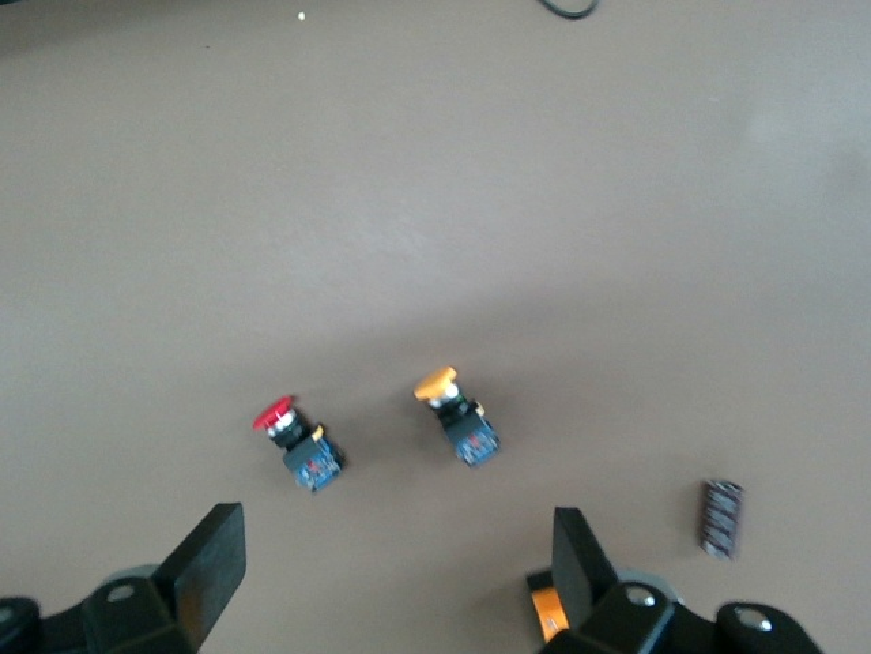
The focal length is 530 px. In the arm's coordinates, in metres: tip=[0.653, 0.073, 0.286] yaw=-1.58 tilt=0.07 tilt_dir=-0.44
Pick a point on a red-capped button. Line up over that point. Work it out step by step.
Red-capped button: at (270, 416)
Where the gripper would land: (413, 380)
Offset right in the image ≈ -0.118 m
Offset up in the image ≈ -0.024 m
Image right, in the arm's axes = (cos(yaw), sin(yaw)) = (cos(-1.58), sin(-1.58)) = (-0.009, -1.000)
Image up, in the arm's axes = (-sin(yaw), cos(yaw)) = (1.000, -0.009)
Move = offset right * image right + offset up * image up = -0.118 * (-0.009, -1.000) + (-0.024) * (1.000, -0.009) = (-0.023, 0.118) m
Target = tip + move = (0.653, 0.073) + (-0.023, 0.118) = (0.630, 0.191) m
Distance to move = sqrt((-0.023)^2 + 0.118^2) = 0.120 m
Lined up before the move (within 0.02 m)? 0.120 >= 0.02, so no
